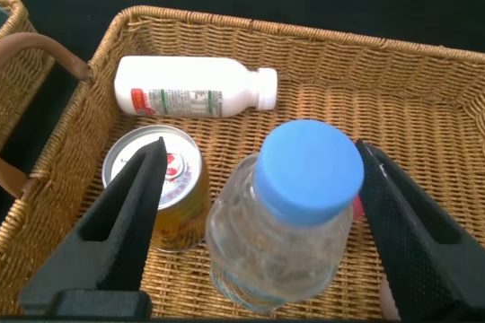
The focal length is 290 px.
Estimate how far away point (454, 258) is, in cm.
7.4
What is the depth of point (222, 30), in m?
0.30
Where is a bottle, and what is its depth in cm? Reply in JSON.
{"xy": [167, 85], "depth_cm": 26.9}
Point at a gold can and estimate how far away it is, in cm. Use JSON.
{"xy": [179, 230], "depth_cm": 19.2}
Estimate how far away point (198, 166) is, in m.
0.17
